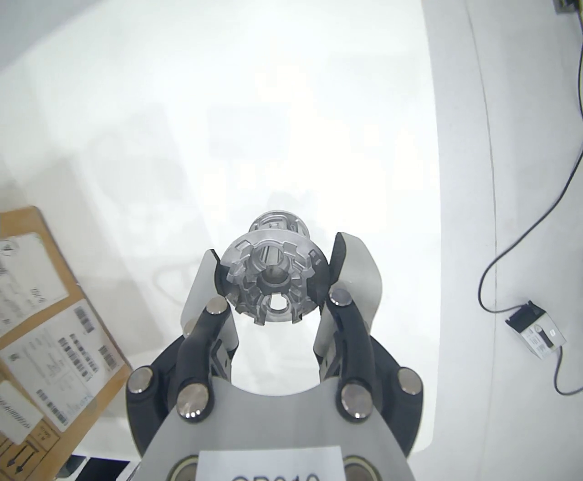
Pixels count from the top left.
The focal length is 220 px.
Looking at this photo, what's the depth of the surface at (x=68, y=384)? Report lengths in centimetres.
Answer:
About 21.7 centimetres.
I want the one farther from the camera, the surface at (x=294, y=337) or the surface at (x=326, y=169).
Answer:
The surface at (x=294, y=337).
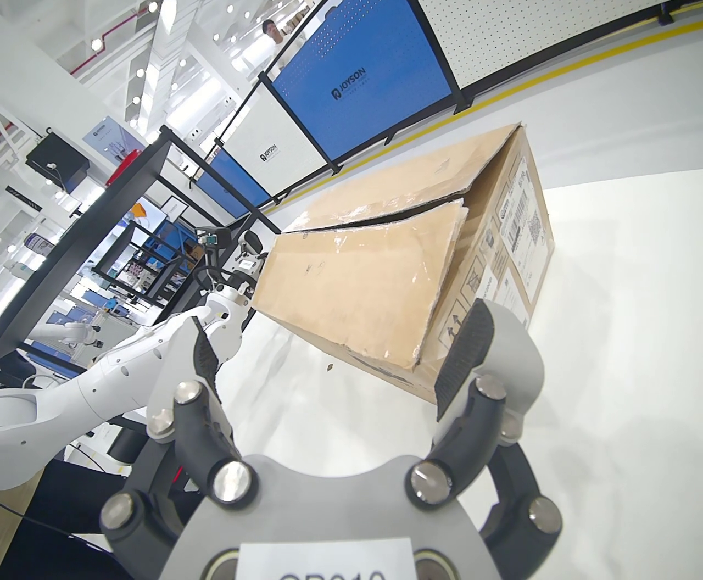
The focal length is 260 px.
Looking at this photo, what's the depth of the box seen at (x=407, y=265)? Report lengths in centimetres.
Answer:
About 19.8 centimetres.
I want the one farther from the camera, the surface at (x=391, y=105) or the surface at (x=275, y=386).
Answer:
The surface at (x=391, y=105).
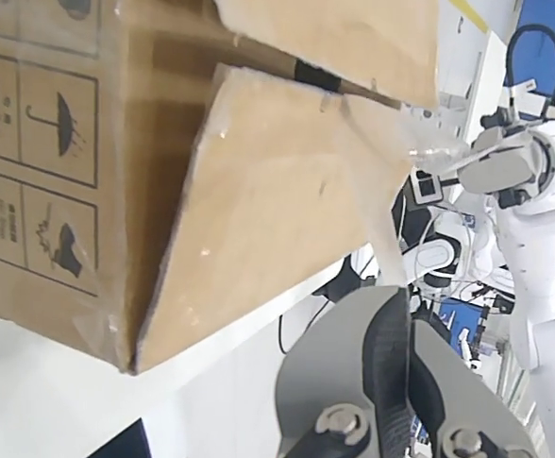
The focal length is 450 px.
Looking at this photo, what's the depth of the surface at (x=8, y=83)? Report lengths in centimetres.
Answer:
About 17.7 centimetres.
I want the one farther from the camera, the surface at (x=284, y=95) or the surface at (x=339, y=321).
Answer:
The surface at (x=284, y=95).
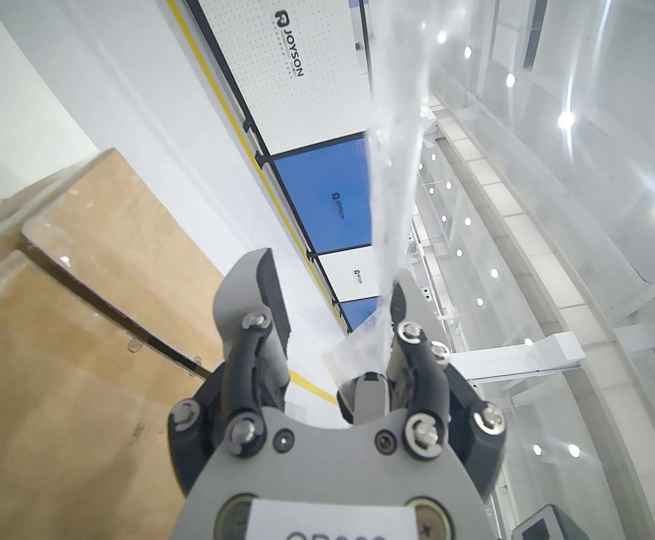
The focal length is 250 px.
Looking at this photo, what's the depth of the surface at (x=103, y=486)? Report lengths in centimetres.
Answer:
About 13.0 centimetres.
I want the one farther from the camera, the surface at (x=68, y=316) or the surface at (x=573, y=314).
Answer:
The surface at (x=573, y=314).
